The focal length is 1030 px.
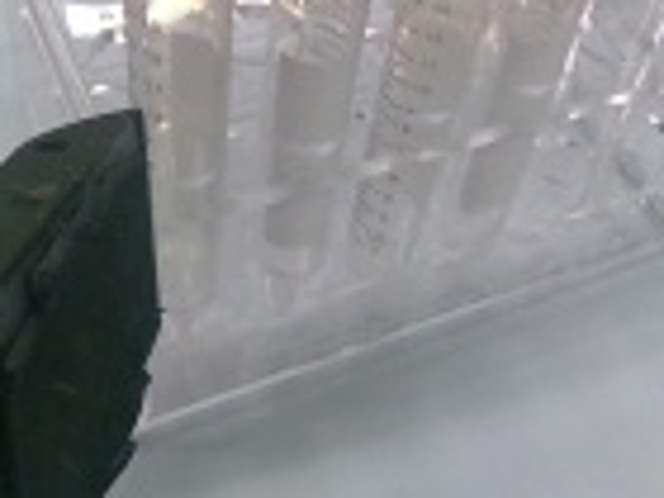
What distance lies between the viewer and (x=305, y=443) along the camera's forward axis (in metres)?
0.228

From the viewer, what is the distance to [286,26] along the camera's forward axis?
0.166 m

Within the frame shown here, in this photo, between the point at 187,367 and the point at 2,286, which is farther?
the point at 187,367

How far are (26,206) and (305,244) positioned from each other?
5.22 inches

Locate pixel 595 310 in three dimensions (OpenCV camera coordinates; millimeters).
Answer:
(67, 15, 258)

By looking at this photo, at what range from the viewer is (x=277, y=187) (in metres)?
0.180

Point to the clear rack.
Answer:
[391,192]

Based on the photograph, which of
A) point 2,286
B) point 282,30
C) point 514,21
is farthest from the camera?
point 514,21

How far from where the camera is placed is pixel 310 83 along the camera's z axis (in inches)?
6.83

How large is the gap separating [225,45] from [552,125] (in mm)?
77

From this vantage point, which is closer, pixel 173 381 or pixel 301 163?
pixel 301 163

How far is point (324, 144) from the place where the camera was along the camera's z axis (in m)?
0.185

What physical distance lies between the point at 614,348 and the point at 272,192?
112mm

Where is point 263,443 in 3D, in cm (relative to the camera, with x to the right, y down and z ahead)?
(-1.4, 4.1, 22.7)

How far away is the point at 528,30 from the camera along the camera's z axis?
190mm

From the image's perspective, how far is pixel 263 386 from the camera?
0.770ft

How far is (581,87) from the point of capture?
206 mm

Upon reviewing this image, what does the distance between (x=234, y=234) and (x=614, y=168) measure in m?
0.092
